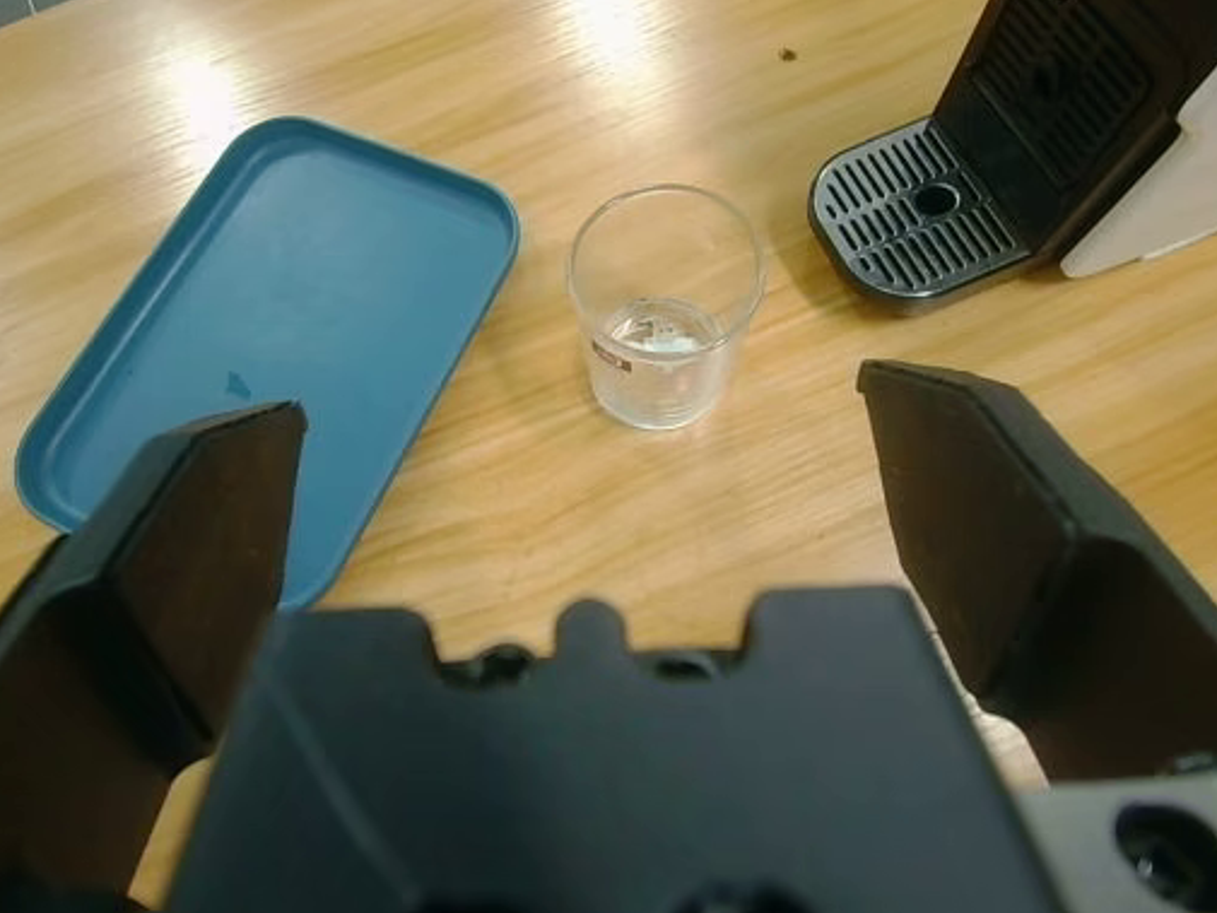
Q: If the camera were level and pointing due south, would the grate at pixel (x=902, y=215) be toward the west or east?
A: west
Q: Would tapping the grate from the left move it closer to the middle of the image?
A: no
